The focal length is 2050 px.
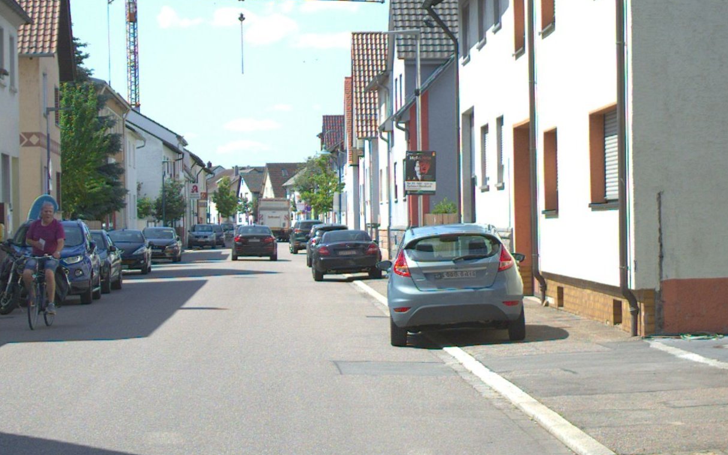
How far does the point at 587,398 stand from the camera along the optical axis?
57.3ft

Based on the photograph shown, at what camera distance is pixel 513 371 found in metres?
20.9

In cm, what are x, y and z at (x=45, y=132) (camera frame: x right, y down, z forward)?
(-928, -277, 5967)

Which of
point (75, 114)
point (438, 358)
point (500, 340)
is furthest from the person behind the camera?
point (75, 114)

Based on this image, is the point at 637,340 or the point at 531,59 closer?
the point at 637,340

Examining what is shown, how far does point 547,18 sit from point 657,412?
19789 millimetres

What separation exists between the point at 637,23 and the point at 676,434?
35.3 ft

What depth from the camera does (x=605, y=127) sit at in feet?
92.0

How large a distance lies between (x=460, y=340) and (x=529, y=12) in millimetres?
12807

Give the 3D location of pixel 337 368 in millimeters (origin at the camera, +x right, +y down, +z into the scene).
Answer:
(-271, 1460, 21322)

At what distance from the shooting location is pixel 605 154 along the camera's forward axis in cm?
2809

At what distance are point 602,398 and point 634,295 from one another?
8.96 metres

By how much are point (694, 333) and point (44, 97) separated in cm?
3817

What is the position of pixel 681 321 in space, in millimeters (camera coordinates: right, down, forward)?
(3715, 1091, 24172)

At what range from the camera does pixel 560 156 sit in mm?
33325

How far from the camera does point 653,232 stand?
79.3ft

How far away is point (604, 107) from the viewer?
1102 inches

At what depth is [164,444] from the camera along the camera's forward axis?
14.0 metres

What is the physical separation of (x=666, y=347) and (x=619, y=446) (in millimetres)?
9552

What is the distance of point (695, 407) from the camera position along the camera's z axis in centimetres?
1657

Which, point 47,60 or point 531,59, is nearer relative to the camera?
point 531,59

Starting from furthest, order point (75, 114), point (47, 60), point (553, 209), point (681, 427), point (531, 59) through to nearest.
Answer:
point (75, 114), point (47, 60), point (531, 59), point (553, 209), point (681, 427)
